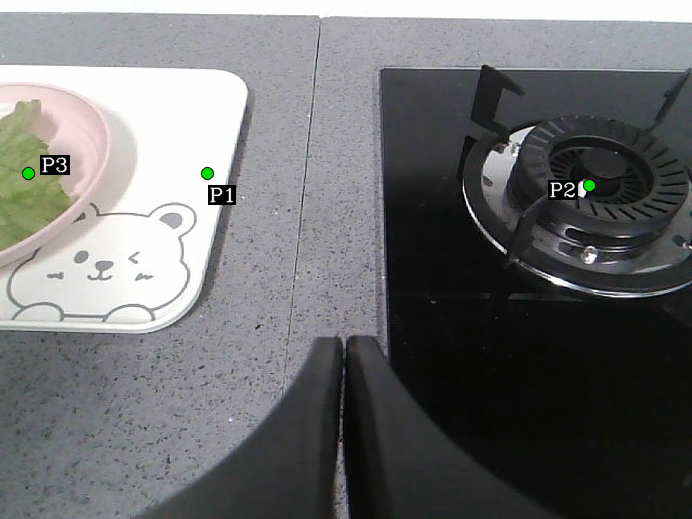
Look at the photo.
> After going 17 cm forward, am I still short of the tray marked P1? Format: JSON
{"result": true}
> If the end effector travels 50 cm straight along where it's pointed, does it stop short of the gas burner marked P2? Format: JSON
{"result": false}
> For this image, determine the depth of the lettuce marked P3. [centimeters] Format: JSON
{"result_cm": 38.1}
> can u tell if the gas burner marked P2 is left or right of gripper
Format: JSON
{"result": "right"}
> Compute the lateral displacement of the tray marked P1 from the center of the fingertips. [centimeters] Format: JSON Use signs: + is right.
{"right_cm": -10.4}
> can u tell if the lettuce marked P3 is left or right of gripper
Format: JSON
{"result": "left"}
